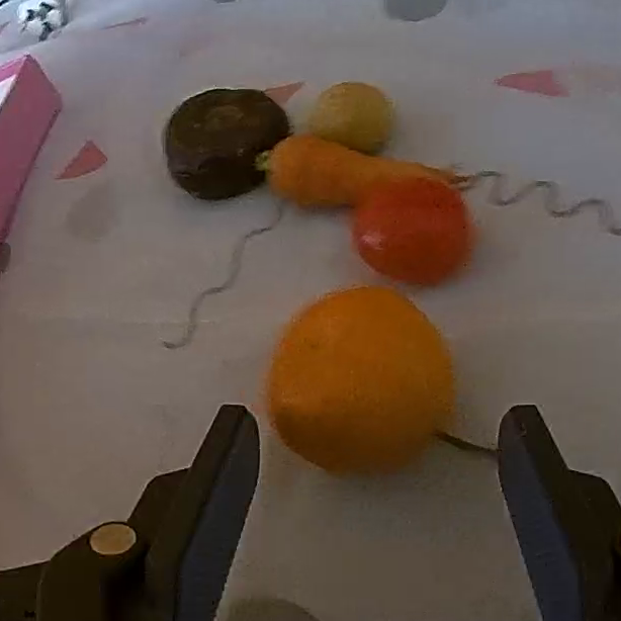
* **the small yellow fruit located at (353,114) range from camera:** 0.188 m.
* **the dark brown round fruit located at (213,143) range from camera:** 0.193 m.
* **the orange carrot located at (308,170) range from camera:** 0.179 m.
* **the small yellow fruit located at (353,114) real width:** 0.026 m.
